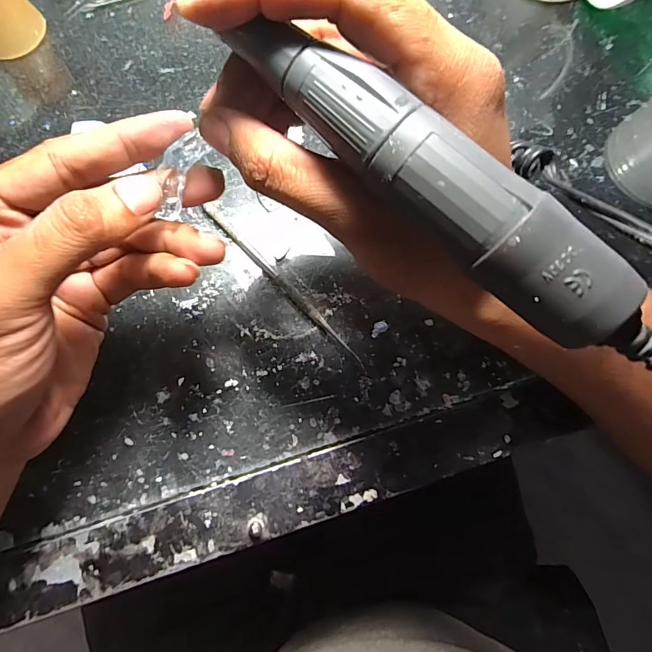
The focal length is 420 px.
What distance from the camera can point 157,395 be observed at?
232 millimetres

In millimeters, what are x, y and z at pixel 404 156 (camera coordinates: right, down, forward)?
(20, -46, 111)

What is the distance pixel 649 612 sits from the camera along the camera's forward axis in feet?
3.123

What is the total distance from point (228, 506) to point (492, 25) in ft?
1.254

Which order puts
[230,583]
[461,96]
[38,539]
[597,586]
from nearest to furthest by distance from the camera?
[461,96], [38,539], [230,583], [597,586]

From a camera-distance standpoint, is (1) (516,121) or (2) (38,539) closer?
(2) (38,539)

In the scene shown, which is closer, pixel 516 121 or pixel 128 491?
pixel 128 491

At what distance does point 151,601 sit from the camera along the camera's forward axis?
386mm

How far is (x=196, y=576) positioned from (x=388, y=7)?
456mm

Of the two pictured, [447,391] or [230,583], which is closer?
[447,391]

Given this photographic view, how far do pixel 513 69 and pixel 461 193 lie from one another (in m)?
0.275

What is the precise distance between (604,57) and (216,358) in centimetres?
35.9

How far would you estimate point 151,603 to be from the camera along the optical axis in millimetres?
385

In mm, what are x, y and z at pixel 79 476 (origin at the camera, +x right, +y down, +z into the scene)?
(-132, 79, 219)

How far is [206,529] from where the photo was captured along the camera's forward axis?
8.76 inches

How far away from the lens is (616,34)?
0.323 m

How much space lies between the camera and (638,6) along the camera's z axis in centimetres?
33.0

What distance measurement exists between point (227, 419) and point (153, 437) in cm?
4.0

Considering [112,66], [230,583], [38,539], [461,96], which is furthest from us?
[230,583]

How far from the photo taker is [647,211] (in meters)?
0.290

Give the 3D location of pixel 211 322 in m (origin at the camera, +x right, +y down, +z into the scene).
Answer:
(-0.068, -0.003, 0.243)

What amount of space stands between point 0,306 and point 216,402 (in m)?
0.130

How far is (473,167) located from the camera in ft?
0.361
